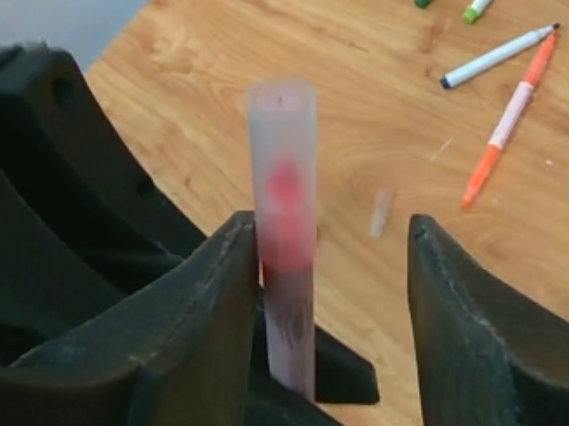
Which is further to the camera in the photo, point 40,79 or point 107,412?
point 40,79

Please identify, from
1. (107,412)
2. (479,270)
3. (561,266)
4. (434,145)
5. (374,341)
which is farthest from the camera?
(434,145)

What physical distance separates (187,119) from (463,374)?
0.517 metres

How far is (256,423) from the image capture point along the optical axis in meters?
0.166

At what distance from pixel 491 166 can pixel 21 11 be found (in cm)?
49.8

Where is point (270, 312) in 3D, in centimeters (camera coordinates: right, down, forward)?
(-0.3, 2.1, 15.1)

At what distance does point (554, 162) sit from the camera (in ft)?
1.304

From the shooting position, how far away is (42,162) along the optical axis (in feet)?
0.516

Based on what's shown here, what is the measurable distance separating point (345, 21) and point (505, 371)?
1.630 ft

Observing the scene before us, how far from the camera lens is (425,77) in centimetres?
47.1

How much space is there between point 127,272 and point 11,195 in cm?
3.9

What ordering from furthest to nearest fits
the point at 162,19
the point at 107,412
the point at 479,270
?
the point at 162,19, the point at 479,270, the point at 107,412

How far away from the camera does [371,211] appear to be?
45.0cm

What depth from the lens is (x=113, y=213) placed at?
6.45 inches

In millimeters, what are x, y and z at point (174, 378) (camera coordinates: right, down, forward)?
(-11, 17, 74)

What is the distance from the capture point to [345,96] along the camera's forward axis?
0.502 m

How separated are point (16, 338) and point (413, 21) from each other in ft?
1.361

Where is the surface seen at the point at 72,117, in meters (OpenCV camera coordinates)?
(-0.049, -0.022, 0.159)

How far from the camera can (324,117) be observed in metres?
0.504

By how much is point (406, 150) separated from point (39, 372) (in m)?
0.402

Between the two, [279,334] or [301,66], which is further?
[301,66]

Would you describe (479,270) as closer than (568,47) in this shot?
Yes

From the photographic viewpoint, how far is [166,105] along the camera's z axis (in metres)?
0.601
